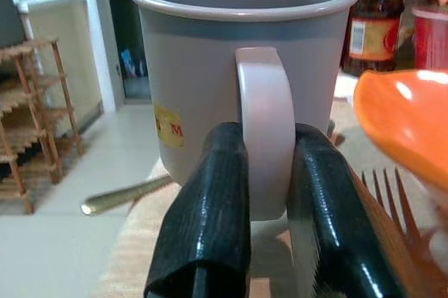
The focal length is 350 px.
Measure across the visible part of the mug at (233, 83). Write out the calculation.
True size ≈ 7.9 cm
Edge pixels: (147, 63), (330, 106)
Size in the image = √((330 − 147)² + (106 − 63)²) = 188 px
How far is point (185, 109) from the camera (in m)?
0.137
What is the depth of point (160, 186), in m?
0.229
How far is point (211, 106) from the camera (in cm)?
12.9
